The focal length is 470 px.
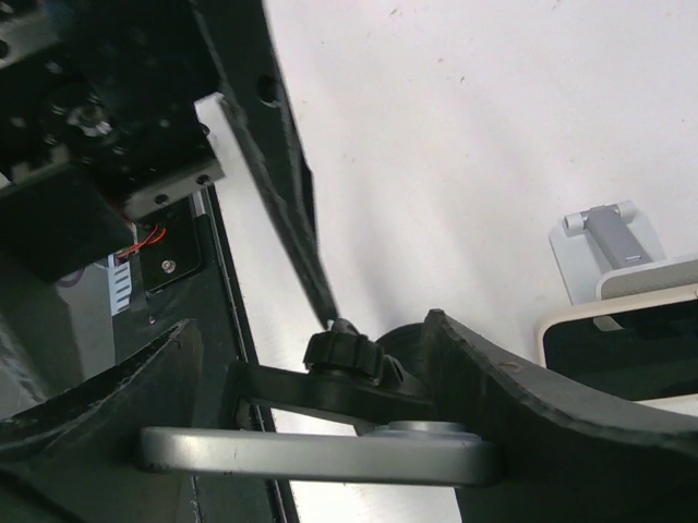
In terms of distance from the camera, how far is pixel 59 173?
0.162 metres

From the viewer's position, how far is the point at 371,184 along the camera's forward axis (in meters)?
0.438

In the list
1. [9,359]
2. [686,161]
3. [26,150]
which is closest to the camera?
[9,359]

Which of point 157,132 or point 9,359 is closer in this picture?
point 9,359

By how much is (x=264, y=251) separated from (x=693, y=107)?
1.215ft

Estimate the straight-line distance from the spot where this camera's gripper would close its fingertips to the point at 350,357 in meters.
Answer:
0.021

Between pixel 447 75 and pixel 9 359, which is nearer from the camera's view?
pixel 9 359

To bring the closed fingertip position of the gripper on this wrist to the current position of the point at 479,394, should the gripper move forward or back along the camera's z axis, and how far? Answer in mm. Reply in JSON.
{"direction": "back", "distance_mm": 51}

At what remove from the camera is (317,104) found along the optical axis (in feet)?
1.639

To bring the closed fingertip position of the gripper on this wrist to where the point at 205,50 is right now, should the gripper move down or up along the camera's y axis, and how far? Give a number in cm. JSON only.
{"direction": "up", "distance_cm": 9.1}

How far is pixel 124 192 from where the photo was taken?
0.192 metres

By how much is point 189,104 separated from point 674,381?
0.307 meters

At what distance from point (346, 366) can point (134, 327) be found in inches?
14.03

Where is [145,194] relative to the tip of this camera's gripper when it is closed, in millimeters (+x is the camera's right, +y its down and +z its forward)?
(-75, -48, 44)

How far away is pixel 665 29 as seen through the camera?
0.418 meters

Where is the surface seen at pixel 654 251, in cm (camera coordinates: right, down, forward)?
(21.6, -0.7, 34.6)

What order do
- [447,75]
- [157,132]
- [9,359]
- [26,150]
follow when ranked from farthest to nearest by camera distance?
[447,75]
[157,132]
[26,150]
[9,359]

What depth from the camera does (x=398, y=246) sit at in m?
0.405

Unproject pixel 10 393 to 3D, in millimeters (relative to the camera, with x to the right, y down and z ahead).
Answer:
(-356, 139, 468)

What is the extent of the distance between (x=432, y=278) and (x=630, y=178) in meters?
0.168

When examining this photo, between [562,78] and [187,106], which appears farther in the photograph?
[562,78]

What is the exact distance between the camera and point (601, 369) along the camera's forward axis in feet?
0.945

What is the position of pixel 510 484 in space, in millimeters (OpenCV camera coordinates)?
(28, 39, 83)

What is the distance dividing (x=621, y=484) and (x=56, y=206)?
18.6cm

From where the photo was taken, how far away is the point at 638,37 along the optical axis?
42.2cm

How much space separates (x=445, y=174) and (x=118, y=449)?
38.0 cm

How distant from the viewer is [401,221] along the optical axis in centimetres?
41.4
